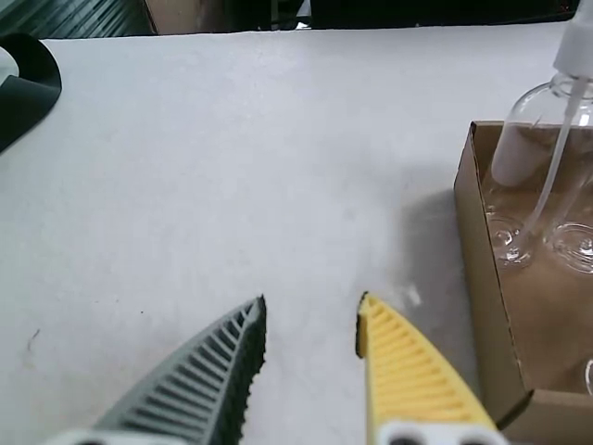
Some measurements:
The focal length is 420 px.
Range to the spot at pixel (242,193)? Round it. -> 11 inches.
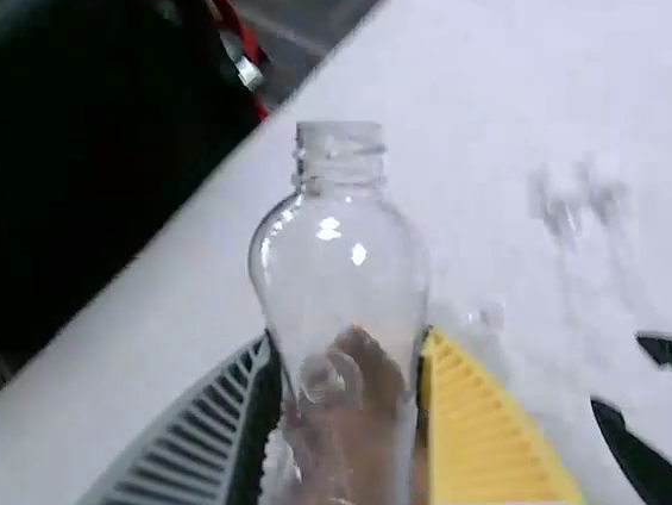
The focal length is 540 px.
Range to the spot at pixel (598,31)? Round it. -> 18 inches.
